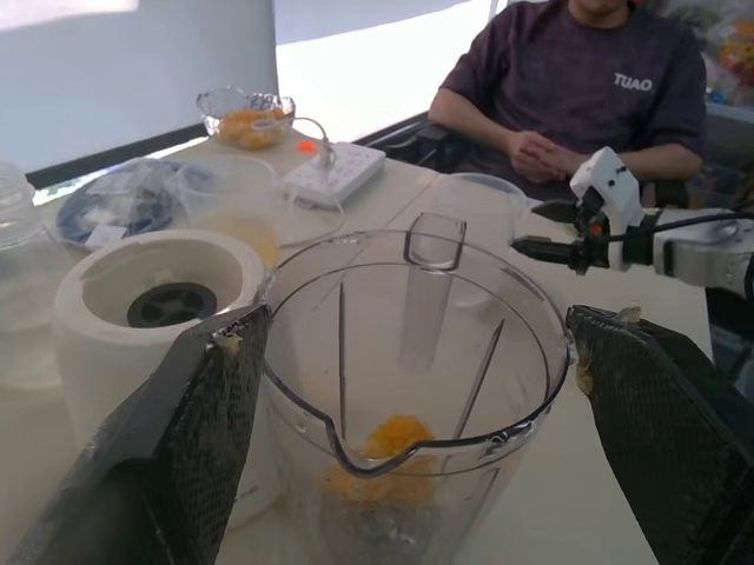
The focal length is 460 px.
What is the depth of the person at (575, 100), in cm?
98.1
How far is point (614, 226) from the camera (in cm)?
40.1
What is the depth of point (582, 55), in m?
0.959
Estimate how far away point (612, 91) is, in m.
0.959
